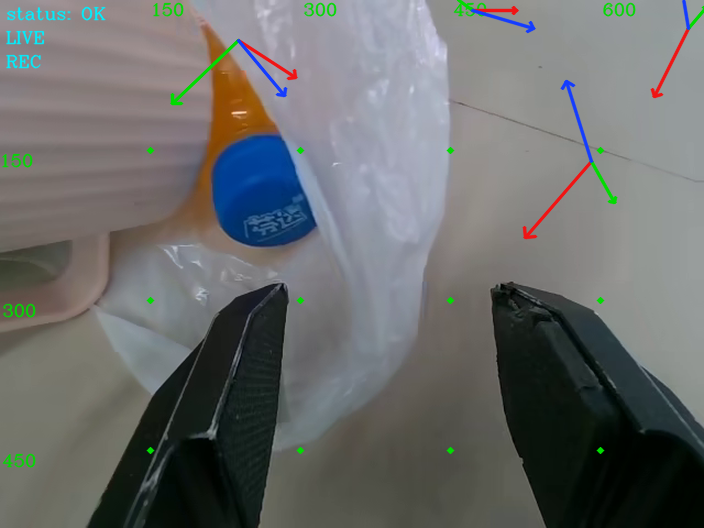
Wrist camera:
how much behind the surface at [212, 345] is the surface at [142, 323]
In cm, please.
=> My estimate is 7 cm.
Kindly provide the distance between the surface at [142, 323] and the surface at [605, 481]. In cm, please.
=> 13 cm
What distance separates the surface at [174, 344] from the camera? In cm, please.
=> Somewhere near 14 cm.
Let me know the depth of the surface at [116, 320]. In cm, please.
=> Somewhere near 14 cm.
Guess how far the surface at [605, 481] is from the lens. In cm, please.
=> 6 cm, roughly.
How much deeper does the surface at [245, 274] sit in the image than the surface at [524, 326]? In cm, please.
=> The surface at [245, 274] sits 5 cm further back.
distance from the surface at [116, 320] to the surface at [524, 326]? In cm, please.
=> Straight line: 12 cm.
